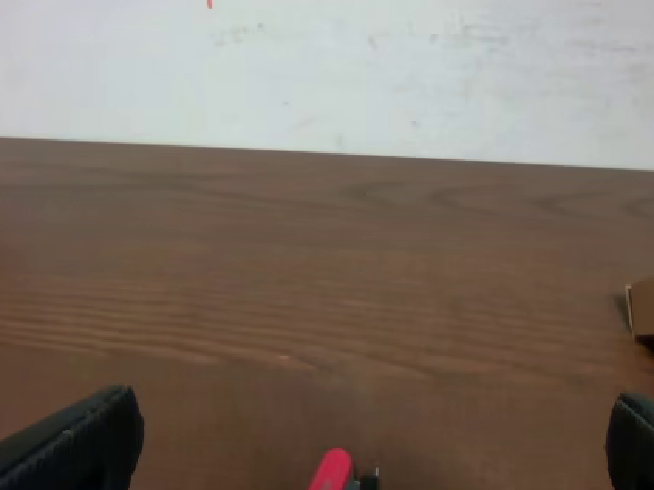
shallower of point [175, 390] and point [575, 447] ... point [575, 447]
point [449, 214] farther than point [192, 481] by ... 0.23 m
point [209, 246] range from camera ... 0.46 m
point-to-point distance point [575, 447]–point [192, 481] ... 0.21 m
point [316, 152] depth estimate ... 0.63 m
